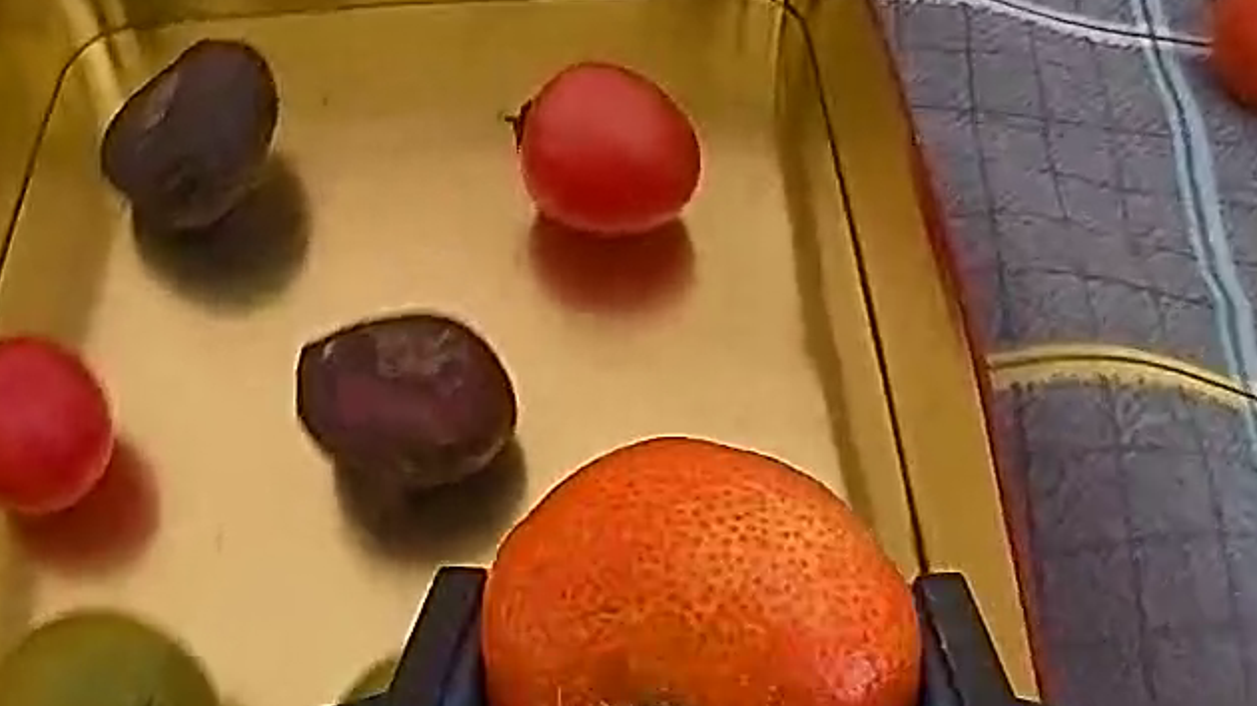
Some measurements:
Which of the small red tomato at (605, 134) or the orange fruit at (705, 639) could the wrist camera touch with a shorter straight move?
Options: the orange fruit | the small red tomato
the orange fruit
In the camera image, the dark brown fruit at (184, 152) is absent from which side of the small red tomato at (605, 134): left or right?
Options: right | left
right
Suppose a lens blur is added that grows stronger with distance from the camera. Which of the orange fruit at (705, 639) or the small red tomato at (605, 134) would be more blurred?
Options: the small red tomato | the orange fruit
the small red tomato
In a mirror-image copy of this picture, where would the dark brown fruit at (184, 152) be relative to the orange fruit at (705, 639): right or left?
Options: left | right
right
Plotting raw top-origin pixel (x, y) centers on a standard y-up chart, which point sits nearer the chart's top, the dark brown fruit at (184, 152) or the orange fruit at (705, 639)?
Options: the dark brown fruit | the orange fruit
the orange fruit
